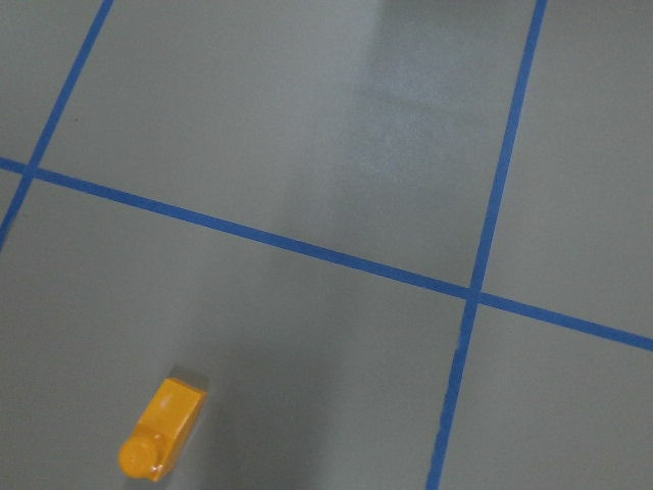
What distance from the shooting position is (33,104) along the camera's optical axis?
0.428 meters

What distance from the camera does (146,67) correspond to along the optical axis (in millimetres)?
436

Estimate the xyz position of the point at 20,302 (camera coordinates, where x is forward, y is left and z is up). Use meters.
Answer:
(0.391, 0.255, -0.049)

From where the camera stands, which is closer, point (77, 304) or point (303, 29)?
point (77, 304)

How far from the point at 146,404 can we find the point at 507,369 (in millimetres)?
291

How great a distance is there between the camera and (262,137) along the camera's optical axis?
42.2cm

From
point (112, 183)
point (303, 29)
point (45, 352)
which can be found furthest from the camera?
point (303, 29)

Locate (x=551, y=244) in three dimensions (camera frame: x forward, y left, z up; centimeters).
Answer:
(40.3, -19.1, -0.1)

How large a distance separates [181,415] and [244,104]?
26.8 cm

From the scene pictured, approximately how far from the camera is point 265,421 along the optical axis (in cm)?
37.3

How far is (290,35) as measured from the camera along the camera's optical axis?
443 millimetres

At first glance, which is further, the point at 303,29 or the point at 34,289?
the point at 303,29

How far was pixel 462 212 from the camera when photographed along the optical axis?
40.8 cm

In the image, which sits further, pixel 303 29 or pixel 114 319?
pixel 303 29

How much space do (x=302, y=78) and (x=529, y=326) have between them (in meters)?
0.294

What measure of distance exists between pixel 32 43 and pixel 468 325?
472 mm

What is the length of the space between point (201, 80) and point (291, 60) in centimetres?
8.4

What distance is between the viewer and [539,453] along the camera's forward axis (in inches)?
14.50

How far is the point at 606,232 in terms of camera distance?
40.5cm

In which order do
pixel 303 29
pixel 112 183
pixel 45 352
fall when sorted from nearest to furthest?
pixel 45 352
pixel 112 183
pixel 303 29

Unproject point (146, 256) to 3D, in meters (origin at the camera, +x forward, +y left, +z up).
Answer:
(0.399, 0.153, -0.011)

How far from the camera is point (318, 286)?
1.295 feet

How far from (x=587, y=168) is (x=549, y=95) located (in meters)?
0.076
